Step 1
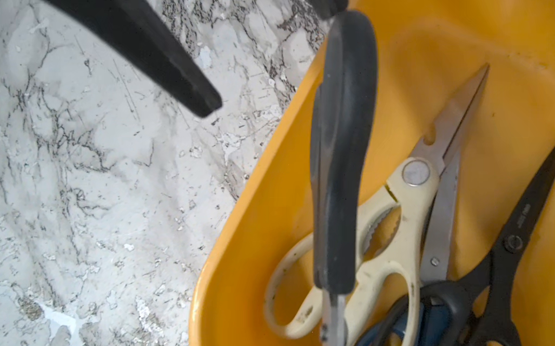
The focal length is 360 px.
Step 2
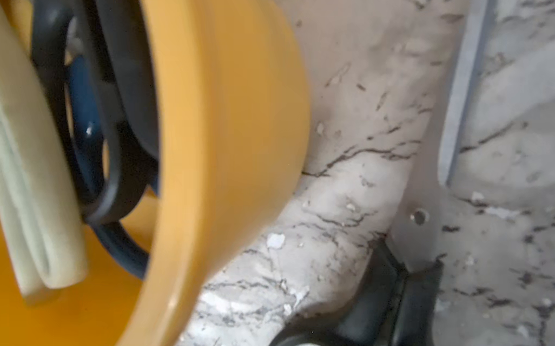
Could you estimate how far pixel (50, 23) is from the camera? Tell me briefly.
The depth at pixel (50, 23) is 11.3 cm.

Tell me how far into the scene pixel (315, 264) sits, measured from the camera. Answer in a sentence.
From the viewpoint of this photo, pixel (315, 264) is 10.9 cm away.

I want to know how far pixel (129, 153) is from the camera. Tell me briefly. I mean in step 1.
Pixel (129, 153) sits 25.0 cm from the camera.

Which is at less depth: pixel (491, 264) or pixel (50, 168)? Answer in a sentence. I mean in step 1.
Of pixel (50, 168) and pixel (491, 264), the one nearer the lens is pixel (491, 264).

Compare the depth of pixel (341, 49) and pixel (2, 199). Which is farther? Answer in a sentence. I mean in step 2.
Between pixel (2, 199) and pixel (341, 49), the one that lies farther from the camera is pixel (2, 199).

